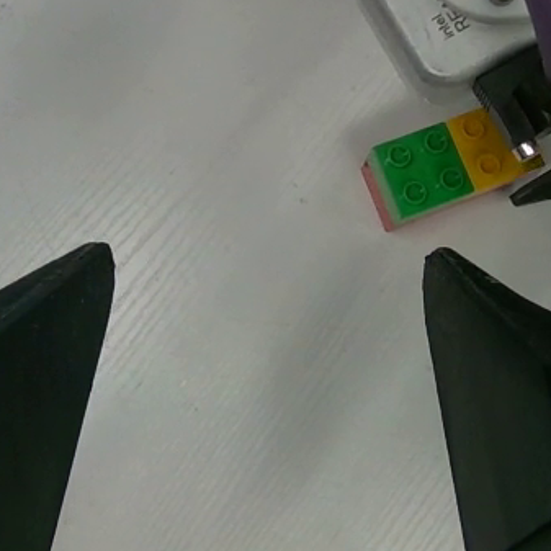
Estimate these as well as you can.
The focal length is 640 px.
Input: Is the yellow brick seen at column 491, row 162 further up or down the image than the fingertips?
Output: In the image, the yellow brick seen at column 491, row 162 appears further up.
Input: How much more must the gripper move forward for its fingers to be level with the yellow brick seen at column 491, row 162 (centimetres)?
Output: The yellow brick seen at column 491, row 162: 8.6 centimetres.
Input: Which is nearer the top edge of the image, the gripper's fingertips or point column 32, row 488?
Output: The gripper's fingertips are nearer the top of the image than point column 32, row 488.
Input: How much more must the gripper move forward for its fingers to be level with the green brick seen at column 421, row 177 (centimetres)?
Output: The green brick seen at column 421, row 177: 8.1 centimetres.
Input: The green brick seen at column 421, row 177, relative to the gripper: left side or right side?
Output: Right.
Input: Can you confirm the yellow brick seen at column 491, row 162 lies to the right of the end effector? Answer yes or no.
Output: Yes.
